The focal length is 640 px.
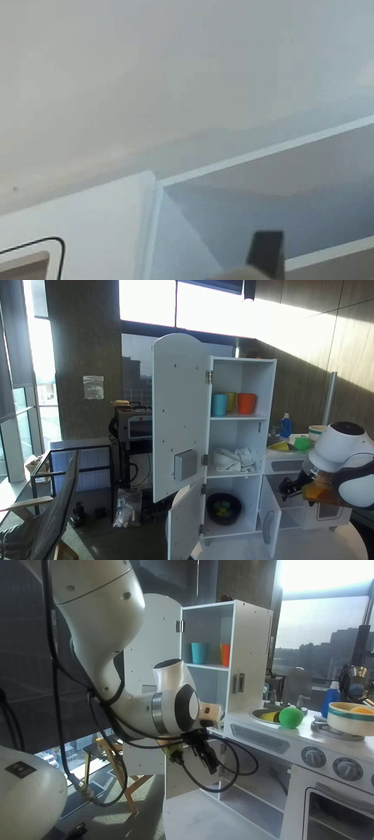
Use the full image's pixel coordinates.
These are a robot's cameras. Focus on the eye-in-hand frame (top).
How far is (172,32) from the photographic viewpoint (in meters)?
0.509

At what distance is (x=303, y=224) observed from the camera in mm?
536

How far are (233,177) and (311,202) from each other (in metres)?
0.070

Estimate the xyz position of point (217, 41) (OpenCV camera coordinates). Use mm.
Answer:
(25, -76, 510)

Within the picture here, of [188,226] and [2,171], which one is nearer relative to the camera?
[188,226]

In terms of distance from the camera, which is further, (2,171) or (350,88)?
(2,171)

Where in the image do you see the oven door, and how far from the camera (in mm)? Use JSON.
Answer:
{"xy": [98, 241], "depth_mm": 477}

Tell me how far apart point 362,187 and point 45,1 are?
27.6cm

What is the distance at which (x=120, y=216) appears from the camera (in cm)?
48.6

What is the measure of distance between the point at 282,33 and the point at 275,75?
0.040m

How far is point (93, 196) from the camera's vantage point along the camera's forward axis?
0.519 meters

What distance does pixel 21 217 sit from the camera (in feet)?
1.787

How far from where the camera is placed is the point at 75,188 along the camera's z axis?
0.634 metres

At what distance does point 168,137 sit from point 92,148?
6.8cm

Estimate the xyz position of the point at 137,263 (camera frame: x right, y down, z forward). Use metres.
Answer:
(-0.032, 0.083, 0.444)

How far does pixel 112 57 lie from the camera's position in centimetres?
53.3

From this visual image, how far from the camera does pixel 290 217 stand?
53.3cm
